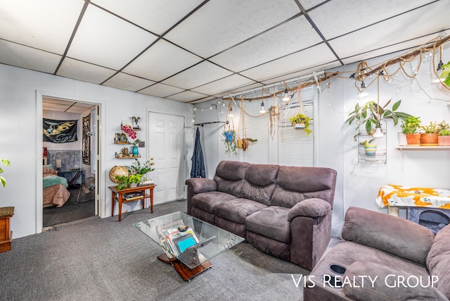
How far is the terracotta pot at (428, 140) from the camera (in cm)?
210.0
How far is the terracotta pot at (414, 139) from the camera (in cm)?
217.3
